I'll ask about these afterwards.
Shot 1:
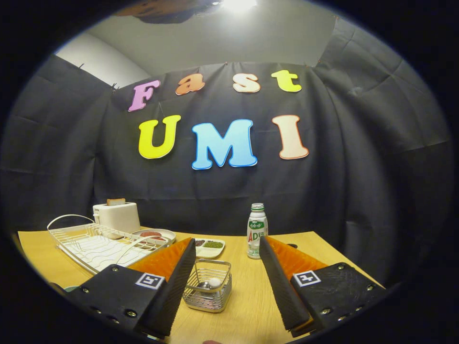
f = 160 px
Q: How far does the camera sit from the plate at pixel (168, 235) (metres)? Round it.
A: approx. 0.60 metres
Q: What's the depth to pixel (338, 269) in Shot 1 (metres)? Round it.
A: approx. 0.06 metres
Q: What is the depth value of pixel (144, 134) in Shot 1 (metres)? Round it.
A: approx. 0.89 metres
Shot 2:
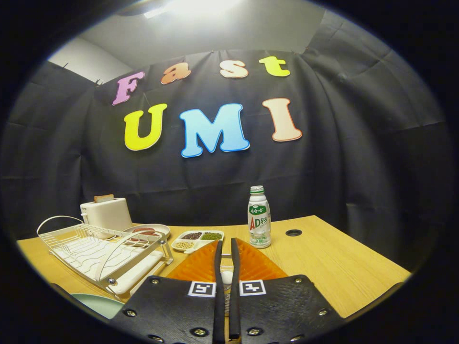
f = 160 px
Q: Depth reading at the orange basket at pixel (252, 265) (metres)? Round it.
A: approx. 0.09 metres
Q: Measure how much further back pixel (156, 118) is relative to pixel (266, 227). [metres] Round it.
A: approx. 0.41 metres
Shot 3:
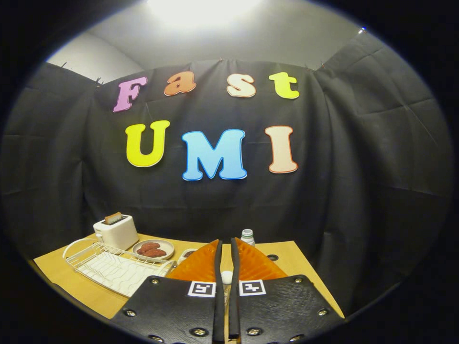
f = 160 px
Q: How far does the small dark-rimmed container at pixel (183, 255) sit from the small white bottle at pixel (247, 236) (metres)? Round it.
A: approx. 0.32 metres
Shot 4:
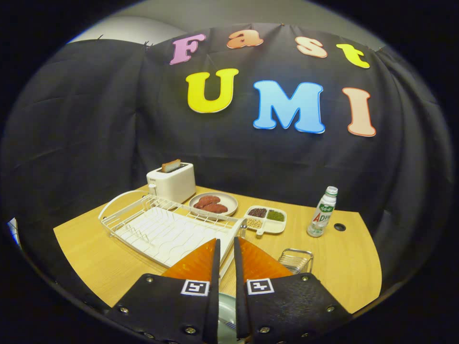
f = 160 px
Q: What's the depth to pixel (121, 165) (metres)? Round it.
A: approx. 0.90 metres
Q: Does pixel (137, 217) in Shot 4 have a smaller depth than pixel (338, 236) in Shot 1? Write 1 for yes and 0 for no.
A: 1
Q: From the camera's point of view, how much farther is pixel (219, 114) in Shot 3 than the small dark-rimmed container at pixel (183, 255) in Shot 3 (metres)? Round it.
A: approx. 0.26 metres
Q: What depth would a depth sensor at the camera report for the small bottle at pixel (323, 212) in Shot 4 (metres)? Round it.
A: approx. 0.40 metres
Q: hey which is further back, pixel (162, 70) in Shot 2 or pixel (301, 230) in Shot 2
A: pixel (162, 70) in Shot 2
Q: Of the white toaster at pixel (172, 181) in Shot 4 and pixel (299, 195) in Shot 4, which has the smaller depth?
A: the white toaster at pixel (172, 181) in Shot 4
